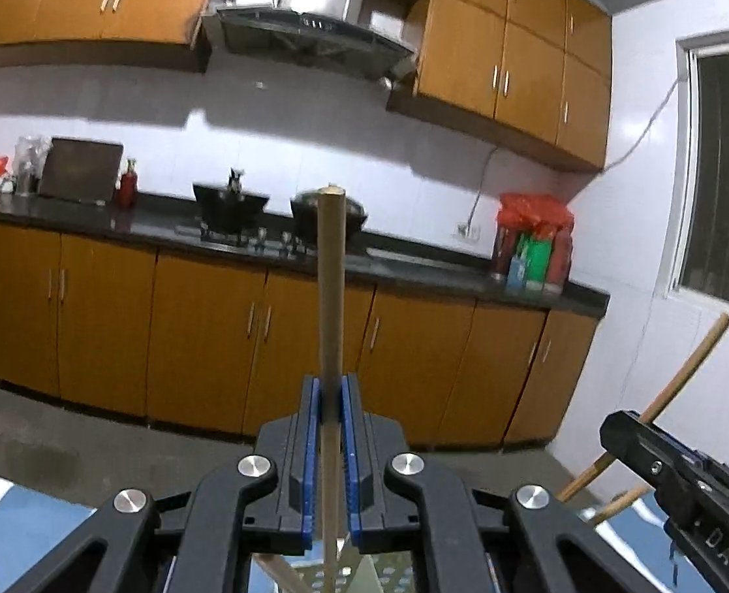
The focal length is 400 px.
Q1. Which is closer to where the photo was taken from, the spot at pixel (82, 258) or the spot at pixel (451, 53)?
A1. The spot at pixel (82, 258).

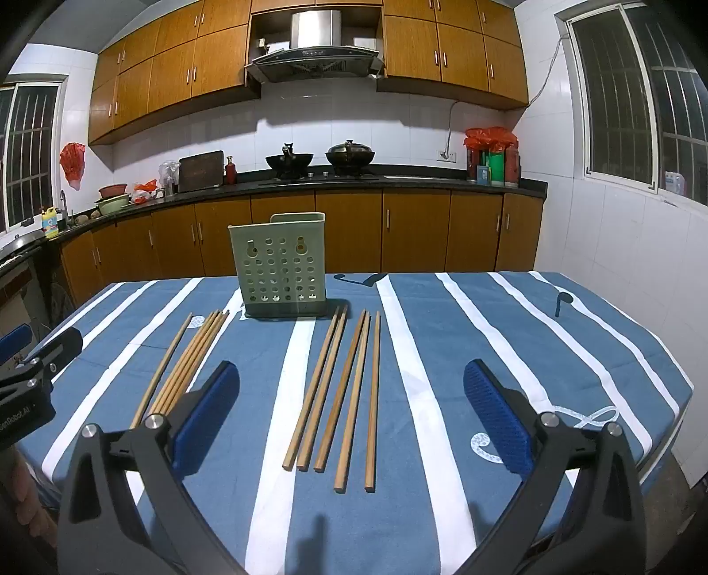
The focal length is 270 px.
Q2. Which is closer to where the photo was taken from, the spot at pixel (286, 402) or the spot at pixel (343, 208)?
A2. The spot at pixel (286, 402).

